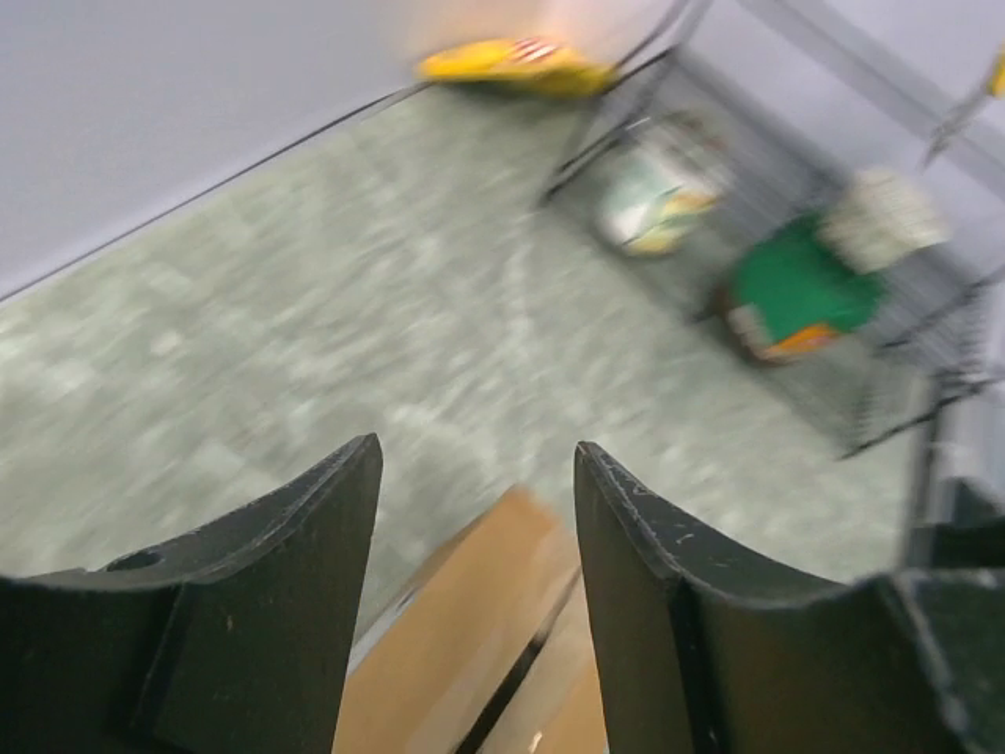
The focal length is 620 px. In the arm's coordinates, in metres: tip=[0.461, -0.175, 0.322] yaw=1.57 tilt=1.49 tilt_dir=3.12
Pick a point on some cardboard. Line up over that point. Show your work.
Cardboard: pixel (434, 658)
Going straight down, the gripper lands at: (340, 667)
Error right in the image ≈ 0.029 m
Error up in the image ≈ -0.016 m
Image right, in the arm's axes = (cos(yaw), sin(yaw)) = (cos(1.57), sin(1.57)) = (0.001, 1.000)
Image up, in the arm's axes = (-sin(yaw), cos(yaw)) = (-1.000, 0.001)
Move = error right × image right + error up × image up = 0.029 × (0.001, 1.000) + (-0.016) × (-1.000, 0.001) = (0.016, 0.029) m
New position = tip + move = (0.461, -0.175) + (0.016, 0.029) = (0.477, -0.146) m
Distance to move = √(0.016² + 0.029²) = 0.033 m
Lined up before moving (within 0.02 m)? 0.033 ≥ 0.02, so no
